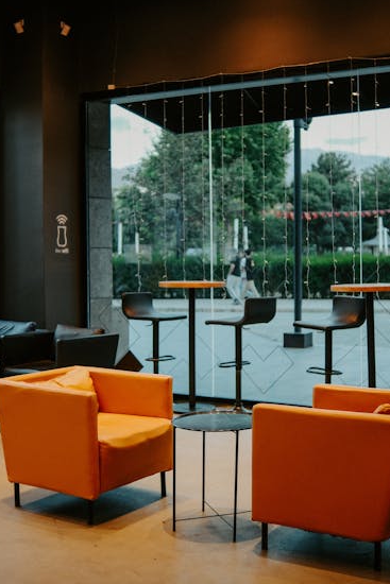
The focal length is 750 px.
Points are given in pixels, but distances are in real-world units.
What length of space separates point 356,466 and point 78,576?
1396 millimetres

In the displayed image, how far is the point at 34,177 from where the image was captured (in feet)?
26.6

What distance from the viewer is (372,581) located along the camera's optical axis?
11.4 feet

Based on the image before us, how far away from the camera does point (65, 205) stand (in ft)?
27.3

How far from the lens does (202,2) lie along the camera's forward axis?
24.8 feet

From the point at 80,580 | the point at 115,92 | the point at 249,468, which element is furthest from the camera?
the point at 115,92

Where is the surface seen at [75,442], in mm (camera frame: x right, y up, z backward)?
(-674, -851, -4317)

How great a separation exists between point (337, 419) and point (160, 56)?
5437mm

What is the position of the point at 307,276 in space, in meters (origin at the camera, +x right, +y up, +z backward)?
(1.09, 0.15, -7.20)

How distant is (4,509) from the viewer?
181 inches

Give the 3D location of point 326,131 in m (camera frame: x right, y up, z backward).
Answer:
(1.25, 1.52, -6.96)

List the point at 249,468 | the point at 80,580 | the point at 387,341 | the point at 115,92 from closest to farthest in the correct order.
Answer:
the point at 80,580 → the point at 249,468 → the point at 387,341 → the point at 115,92

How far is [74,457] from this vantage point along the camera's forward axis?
4334 mm

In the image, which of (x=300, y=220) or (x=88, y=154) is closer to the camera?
(x=300, y=220)

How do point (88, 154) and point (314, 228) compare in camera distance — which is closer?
point (314, 228)

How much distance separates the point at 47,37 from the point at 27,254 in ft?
7.80

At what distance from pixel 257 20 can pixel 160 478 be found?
4638 mm

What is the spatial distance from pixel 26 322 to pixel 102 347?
1630 mm

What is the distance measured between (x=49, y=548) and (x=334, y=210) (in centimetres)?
422

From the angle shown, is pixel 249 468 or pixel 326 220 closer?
pixel 249 468

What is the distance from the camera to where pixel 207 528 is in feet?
13.8

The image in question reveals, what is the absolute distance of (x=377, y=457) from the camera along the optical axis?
11.4ft

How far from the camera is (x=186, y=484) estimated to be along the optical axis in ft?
16.3
